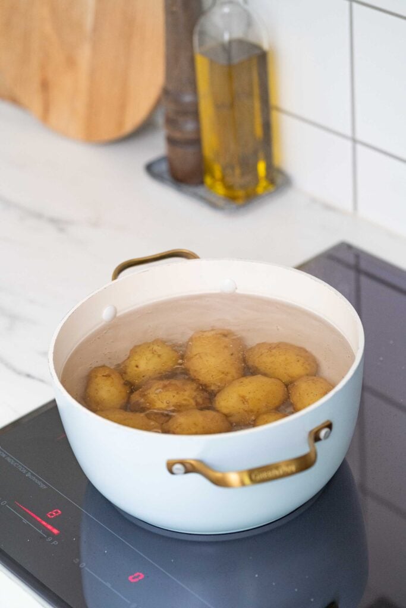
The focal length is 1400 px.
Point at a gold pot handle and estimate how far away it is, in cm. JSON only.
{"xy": [257, 471], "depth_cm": 103.0}
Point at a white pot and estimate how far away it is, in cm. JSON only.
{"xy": [236, 450], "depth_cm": 103.8}
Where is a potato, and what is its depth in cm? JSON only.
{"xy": [169, 396], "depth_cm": 113.0}
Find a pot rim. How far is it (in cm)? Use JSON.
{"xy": [211, 435], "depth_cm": 103.1}
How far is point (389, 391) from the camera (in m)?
1.307
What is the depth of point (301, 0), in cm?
155.1
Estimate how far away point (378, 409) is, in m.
1.287
